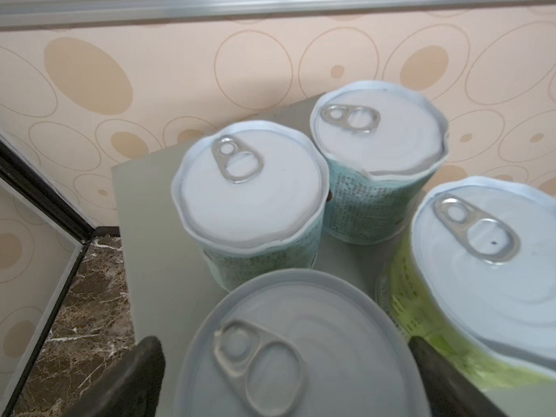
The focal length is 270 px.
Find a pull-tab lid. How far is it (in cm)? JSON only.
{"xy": [379, 128], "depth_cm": 14.6}
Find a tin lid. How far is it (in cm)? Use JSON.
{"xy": [249, 185], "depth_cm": 12.9}
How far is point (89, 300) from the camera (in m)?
0.520
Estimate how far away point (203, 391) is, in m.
0.077
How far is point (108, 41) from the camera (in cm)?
32.6
